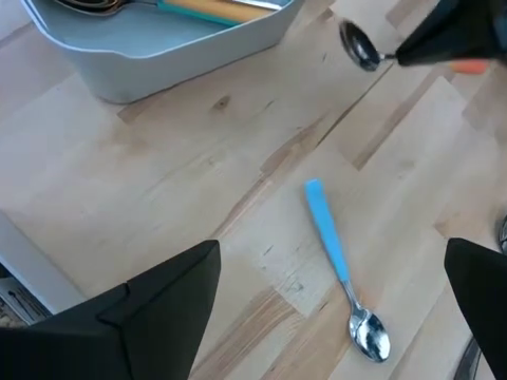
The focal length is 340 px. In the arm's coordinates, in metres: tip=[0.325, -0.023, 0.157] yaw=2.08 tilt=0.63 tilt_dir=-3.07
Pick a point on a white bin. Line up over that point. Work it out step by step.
White bin: at (157, 61)
Spot straight below the gripper: (253, 260)
Gap right in the picture ≈ -0.077 m
Gap up in the picture ≈ 0.132 m
Picture right, in the arm's axes = (cos(yaw), sin(yaw)) = (cos(2.08), sin(2.08)) = (-0.487, 0.873)
Picture up, in the arm's axes = (-sin(yaw), cos(yaw)) = (-0.873, -0.487)
Move = gap right · picture right + gap up · picture up = -0.077 · (-0.487, 0.873) + 0.132 · (-0.873, -0.487) = (-0.078, -0.132) m
New position = tip + move = (0.325, -0.023) + (-0.078, -0.132) = (0.247, -0.155) m
Distance to move = √((-0.078)² + (-0.132)²) = 0.153 m
Lined up before moving (within 0.02 m)? 0.153 ≥ 0.02, so no
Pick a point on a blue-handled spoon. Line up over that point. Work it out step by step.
Blue-handled spoon: at (369, 336)
Spot straight below the gripper: (253, 260)
Gap right in the picture ≈ 0.094 m
Gap up in the picture ≈ -0.060 m
Picture right, in the arm's axes = (cos(yaw), sin(yaw)) = (cos(2.08), sin(2.08)) = (-0.487, 0.873)
Picture up, in the arm's axes = (-sin(yaw), cos(yaw)) = (-0.873, -0.487)
Move = gap right · picture right + gap up · picture up = 0.094 · (-0.487, 0.873) + (-0.060) · (-0.873, -0.487) = (0.007, 0.111) m
New position = tip + move = (0.325, -0.023) + (0.007, 0.111) = (0.332, 0.088) m
Distance to move = √(0.007² + 0.111²) = 0.111 m
Lined up before moving (within 0.02 m)? 0.111 ≥ 0.02, so no
